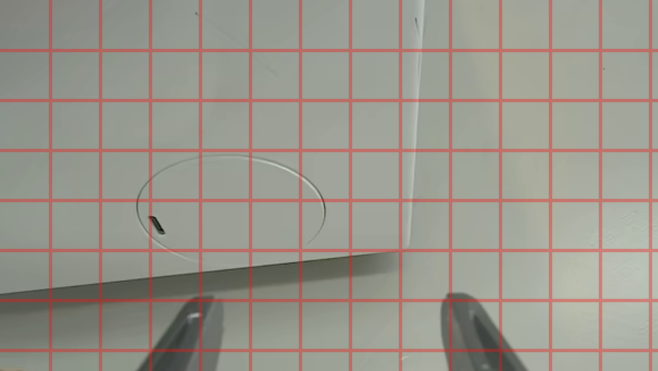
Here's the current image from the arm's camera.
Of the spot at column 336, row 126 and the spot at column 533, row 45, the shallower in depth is the spot at column 336, row 126.
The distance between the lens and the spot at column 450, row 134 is 0.476 m.
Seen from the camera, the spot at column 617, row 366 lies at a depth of 0.332 m.
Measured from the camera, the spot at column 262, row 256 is 0.353 m away.
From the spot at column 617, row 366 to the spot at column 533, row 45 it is 0.320 m.
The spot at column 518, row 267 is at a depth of 0.387 m.
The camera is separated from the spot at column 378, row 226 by 0.340 m.
